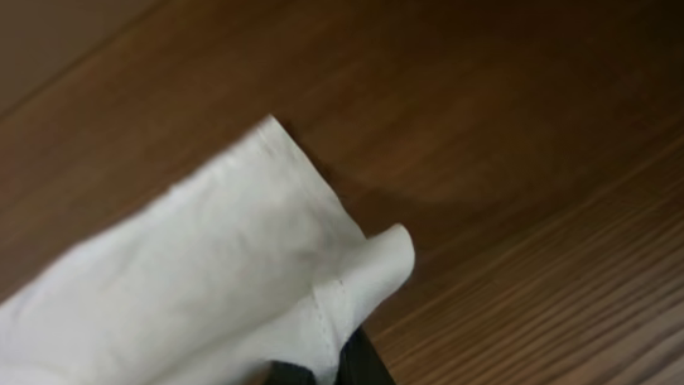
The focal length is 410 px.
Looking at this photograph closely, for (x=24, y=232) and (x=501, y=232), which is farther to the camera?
(x=24, y=232)

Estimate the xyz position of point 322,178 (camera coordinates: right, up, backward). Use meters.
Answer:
(-0.021, 0.015, -0.431)

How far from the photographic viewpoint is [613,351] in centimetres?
34.4

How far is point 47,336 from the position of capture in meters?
0.452

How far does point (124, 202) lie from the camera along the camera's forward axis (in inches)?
18.63

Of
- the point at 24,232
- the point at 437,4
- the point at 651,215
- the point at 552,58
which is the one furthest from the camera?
the point at 24,232

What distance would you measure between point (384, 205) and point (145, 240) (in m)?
0.269

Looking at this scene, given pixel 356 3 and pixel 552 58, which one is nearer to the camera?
pixel 552 58

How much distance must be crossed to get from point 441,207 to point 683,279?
205mm

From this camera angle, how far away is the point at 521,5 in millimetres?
432

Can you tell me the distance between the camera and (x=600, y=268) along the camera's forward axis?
360mm

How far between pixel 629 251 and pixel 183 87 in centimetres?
49.8

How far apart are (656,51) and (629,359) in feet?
0.939

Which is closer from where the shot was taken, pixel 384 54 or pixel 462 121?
pixel 462 121

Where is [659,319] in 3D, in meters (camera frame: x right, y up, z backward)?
(0.262, -0.105, -0.343)

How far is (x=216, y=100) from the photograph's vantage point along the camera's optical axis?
18.94 inches

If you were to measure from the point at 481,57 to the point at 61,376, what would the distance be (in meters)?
0.564

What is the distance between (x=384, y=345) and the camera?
0.380 meters

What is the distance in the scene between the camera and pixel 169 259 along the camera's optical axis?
444 millimetres

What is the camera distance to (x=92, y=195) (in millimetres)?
485

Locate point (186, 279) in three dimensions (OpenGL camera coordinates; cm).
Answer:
(-16.6, -9.3, -43.5)

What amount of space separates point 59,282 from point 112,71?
27.0 centimetres

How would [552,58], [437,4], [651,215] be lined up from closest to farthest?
[651,215], [552,58], [437,4]
